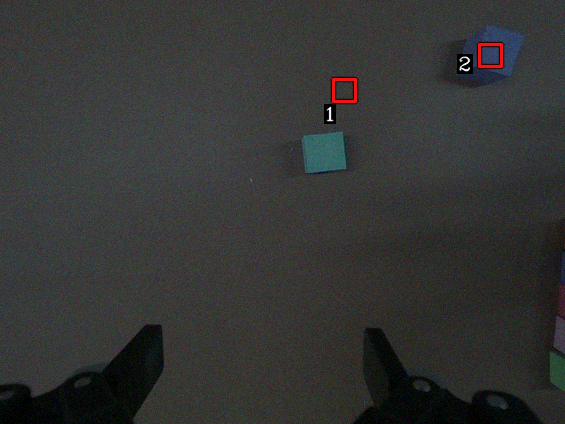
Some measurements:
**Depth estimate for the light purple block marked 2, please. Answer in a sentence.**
The depth at the light purple block marked 2 is 51 centimetres.

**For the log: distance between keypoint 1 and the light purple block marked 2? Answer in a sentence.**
Measured point to point, keypoint 1 and the light purple block marked 2 are 22 centimetres apart.

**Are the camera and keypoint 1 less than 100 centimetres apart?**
yep

